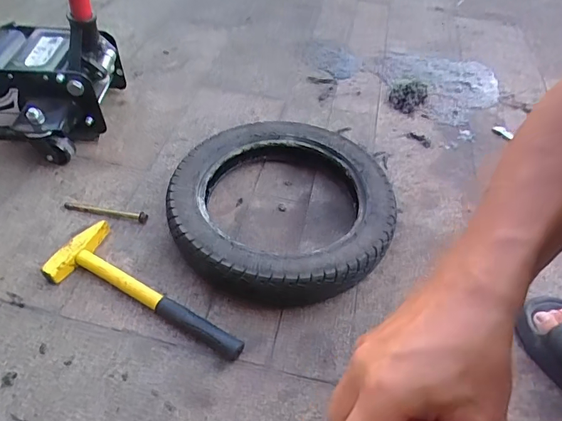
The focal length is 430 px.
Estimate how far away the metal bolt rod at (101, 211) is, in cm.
71.3
